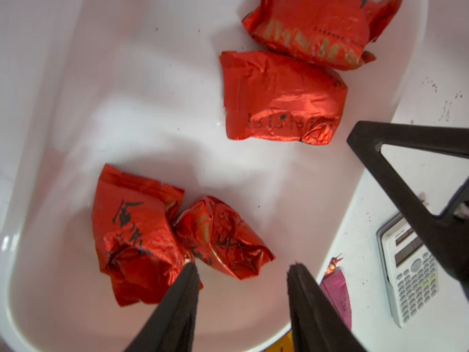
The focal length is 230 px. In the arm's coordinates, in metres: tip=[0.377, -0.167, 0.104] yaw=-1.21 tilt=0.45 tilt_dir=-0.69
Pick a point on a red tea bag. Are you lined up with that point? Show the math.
Red tea bag: pixel (210, 229)
Going straight down, the gripper lands at: (203, 203)
Error right in the image: about 0.001 m
Error up in the image: about -0.011 m
Image right, in the arm's axes = (cos(yaw), sin(yaw)) = (cos(-1.21), sin(-1.21)) = (0.353, -0.936)
Image up, in the arm's axes = (-sin(yaw), cos(yaw)) = (0.936, 0.353)
Move = error right * image right + error up * image up = 0.001 * (0.353, -0.936) + (-0.011) * (0.936, 0.353) = (-0.010, -0.005) m
Goal = tip + move = (0.377, -0.167) + (-0.010, -0.005) = (0.367, -0.172) m
Distance to move = sqrt((-0.010)^2 + (-0.005)^2) = 0.011 m
Lined up (within 0.02 m)? 0.011 < 0.02, so yes
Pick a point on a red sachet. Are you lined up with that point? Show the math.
Red sachet: pixel (284, 95)
Going straight down, the gripper lands at: (203, 203)
Error right in the image: about 0.050 m
Error up in the image: about 0.065 m
Image right, in the arm's axes = (cos(yaw), sin(yaw)) = (cos(-1.21), sin(-1.21)) = (0.353, -0.936)
Image up, in the arm's axes = (-sin(yaw), cos(yaw)) = (0.936, 0.353)
Move = error right * image right + error up * image up = 0.050 * (0.353, -0.936) + 0.065 * (0.936, 0.353) = (0.078, -0.024) m
Goal = tip + move = (0.377, -0.167) + (0.078, -0.024) = (0.455, -0.191) m
Distance to move = sqrt(0.078^2 + (-0.024)^2) = 0.082 m
Lined up (within 0.02 m)? 0.082 >= 0.02, so no
